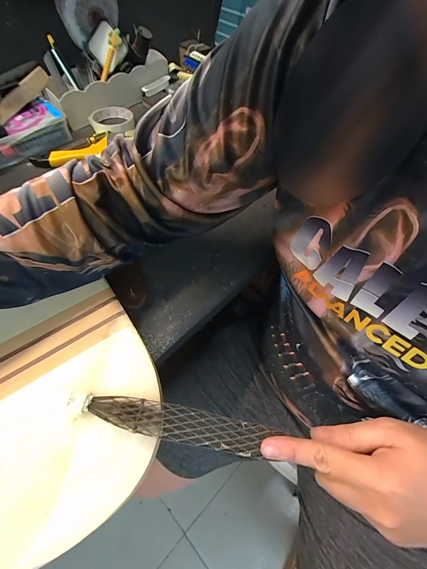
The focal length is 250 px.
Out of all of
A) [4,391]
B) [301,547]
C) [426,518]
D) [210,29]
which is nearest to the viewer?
[426,518]

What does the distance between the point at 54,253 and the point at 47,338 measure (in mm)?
91

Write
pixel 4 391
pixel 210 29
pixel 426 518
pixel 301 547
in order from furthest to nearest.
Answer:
pixel 210 29 → pixel 301 547 → pixel 4 391 → pixel 426 518

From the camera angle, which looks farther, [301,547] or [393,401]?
[301,547]

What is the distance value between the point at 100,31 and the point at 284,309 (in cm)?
63.0

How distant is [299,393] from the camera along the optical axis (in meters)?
0.34

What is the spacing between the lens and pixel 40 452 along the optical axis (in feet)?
0.71

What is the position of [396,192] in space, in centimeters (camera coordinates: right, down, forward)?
(12.4, -6.2, 17.2)

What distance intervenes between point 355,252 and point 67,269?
26.8 centimetres

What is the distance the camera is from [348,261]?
0.22m

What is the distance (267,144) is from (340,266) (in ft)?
0.39

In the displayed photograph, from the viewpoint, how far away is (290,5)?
0.16m

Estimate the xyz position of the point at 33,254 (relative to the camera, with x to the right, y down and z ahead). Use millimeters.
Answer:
(-164, -27, 231)

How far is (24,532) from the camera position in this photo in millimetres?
187

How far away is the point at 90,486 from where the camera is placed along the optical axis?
207mm

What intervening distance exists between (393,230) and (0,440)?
364 millimetres

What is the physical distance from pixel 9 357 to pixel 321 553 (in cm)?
48.7

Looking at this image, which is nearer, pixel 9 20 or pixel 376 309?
pixel 376 309

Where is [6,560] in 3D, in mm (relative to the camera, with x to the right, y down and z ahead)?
(-147, 195, 180)

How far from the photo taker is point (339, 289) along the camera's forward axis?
0.784ft

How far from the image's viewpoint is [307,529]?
39.1 centimetres

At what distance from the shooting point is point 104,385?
24.5 centimetres

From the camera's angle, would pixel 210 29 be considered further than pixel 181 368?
Yes
